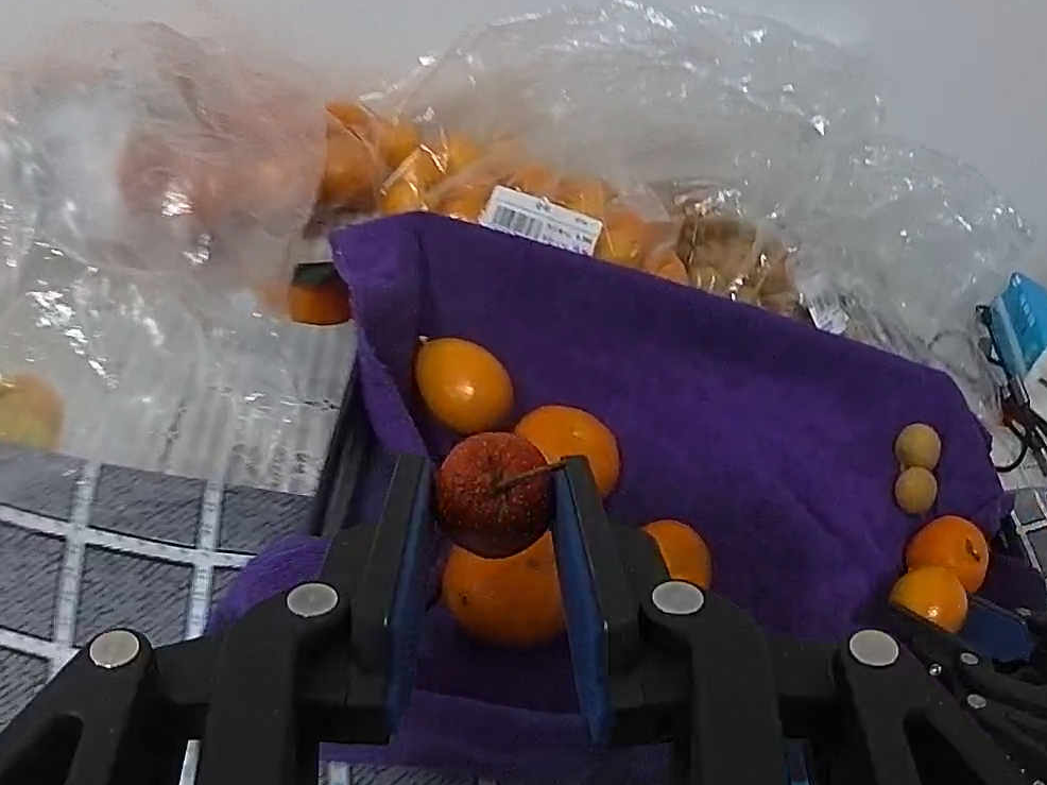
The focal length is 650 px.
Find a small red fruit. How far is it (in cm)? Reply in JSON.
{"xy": [493, 492], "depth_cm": 10.9}
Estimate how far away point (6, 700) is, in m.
0.12
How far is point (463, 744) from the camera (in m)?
0.14
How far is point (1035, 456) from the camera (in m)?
0.35
